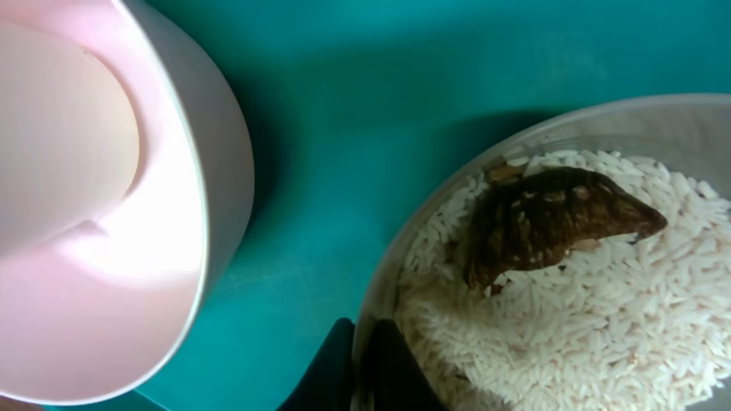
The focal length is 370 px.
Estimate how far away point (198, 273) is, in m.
0.125
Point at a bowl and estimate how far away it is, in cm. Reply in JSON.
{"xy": [105, 289], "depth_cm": 13.0}
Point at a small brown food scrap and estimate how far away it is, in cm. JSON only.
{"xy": [544, 215], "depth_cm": 9.2}
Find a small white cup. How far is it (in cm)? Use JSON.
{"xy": [70, 137], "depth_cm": 9.5}
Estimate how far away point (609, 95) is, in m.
0.097
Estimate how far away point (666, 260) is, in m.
0.097
